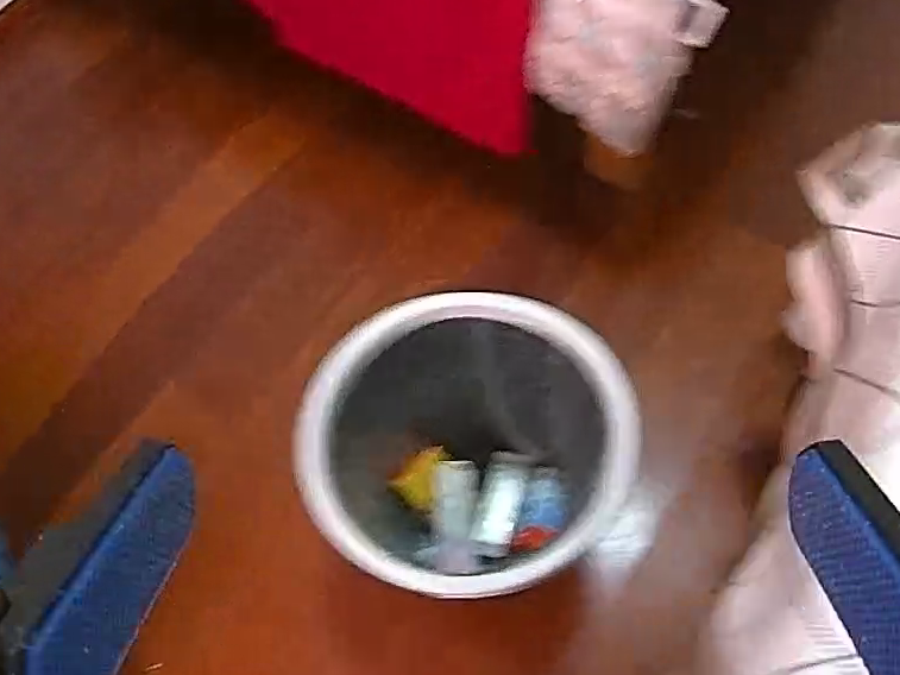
> I'm wondering whether the bin seen at (470, 437) is less wide than 5.5 inches.
No
> Can you tell how far the bin seen at (470, 437) is from the camera, in inches? Leave out the unit.
28.1
